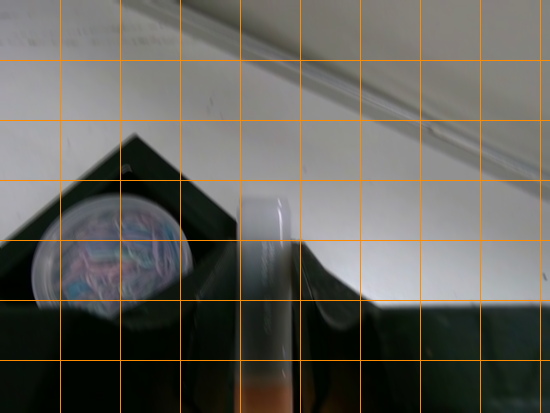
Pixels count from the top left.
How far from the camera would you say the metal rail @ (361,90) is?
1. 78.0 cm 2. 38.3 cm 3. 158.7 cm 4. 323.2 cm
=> 2. 38.3 cm
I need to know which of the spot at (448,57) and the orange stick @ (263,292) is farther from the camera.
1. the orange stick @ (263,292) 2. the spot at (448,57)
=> 2. the spot at (448,57)
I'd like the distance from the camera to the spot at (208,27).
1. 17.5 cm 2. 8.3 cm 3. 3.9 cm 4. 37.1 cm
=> 4. 37.1 cm
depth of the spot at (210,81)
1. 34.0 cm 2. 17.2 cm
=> 1. 34.0 cm
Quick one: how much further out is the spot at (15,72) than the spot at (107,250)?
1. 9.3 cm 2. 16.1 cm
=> 2. 16.1 cm
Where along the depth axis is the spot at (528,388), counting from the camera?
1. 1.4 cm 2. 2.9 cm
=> 2. 2.9 cm
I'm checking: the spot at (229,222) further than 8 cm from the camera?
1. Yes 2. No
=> 1. Yes
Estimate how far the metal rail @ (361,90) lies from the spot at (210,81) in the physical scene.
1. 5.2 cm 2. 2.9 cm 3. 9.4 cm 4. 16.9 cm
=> 4. 16.9 cm
